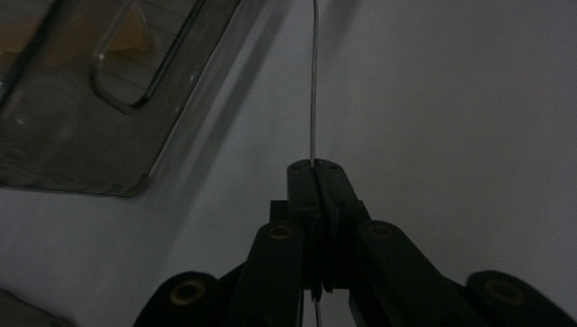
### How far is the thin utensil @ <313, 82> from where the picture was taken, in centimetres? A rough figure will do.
14 cm

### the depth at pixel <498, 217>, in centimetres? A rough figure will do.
13 cm

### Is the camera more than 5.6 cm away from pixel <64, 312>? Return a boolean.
true

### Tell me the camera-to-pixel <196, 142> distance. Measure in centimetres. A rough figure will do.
14 cm

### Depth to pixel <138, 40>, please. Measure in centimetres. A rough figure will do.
14 cm

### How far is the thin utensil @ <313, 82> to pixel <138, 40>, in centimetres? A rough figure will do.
9 cm

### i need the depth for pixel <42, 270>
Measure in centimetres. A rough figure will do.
13 cm

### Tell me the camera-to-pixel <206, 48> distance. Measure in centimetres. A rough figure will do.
13 cm

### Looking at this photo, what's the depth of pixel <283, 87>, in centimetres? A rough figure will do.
14 cm

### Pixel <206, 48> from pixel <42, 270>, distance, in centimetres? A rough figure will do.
12 cm

